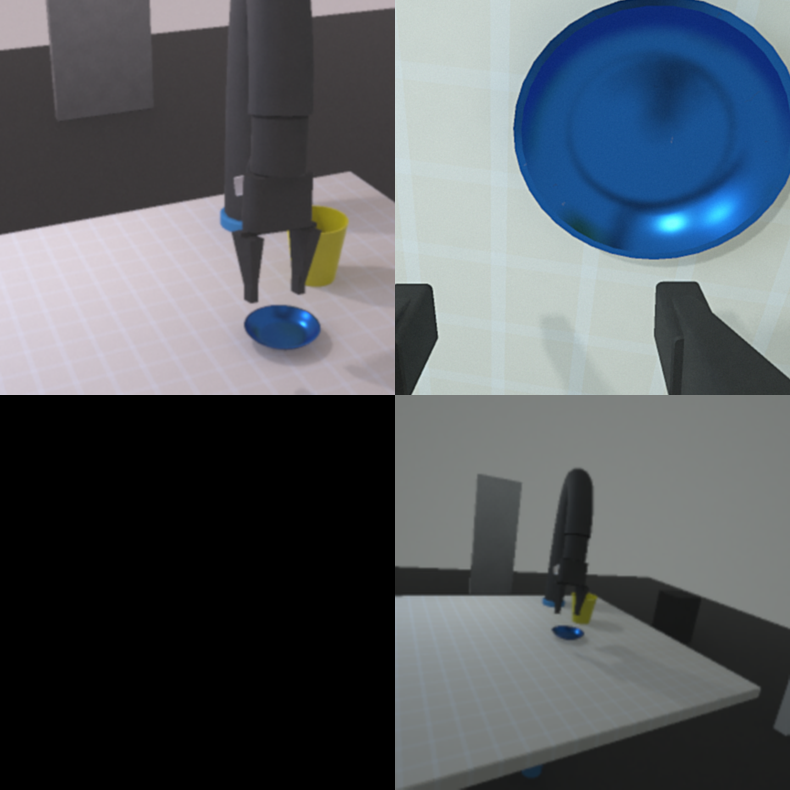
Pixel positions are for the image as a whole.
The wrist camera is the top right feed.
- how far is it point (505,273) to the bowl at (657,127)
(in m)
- Around 0.100 m, point to point.
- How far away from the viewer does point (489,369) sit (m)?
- Approximately 0.259 m.
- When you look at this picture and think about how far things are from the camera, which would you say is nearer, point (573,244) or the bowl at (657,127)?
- It's the bowl at (657,127).
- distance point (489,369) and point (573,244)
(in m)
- It comes to 0.096 m.
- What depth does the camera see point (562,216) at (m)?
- It's about 0.187 m away.
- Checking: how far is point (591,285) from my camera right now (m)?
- I'd say 0.224 m.
